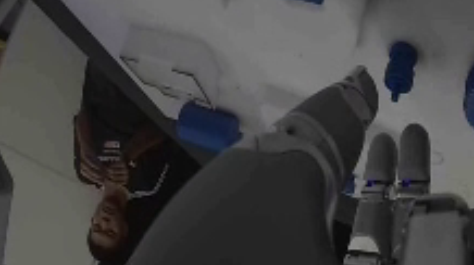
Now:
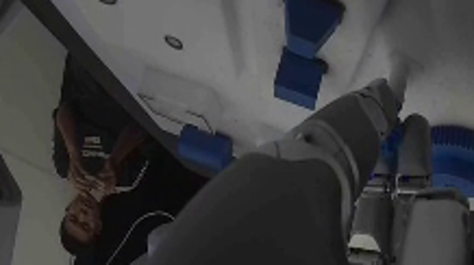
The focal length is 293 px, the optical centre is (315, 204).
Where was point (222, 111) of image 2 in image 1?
[220, 75]
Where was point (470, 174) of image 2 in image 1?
out of view
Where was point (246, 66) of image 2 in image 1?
out of view
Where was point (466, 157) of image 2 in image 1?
out of view
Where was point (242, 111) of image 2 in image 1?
[243, 70]
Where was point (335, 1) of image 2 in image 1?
out of view
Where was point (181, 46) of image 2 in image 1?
out of view
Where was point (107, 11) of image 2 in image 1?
out of view
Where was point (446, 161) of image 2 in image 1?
out of view
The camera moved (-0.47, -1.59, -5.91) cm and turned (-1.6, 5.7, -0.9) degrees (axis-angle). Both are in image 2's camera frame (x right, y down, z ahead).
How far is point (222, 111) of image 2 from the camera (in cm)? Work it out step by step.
Match in image 1: (220, 75)
Lens distortion: too large to triangulate
Depth ~ 25.7 cm
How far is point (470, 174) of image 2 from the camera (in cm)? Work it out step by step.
Match in image 1: out of view, so can't triangulate
Depth ~ 15.8 cm
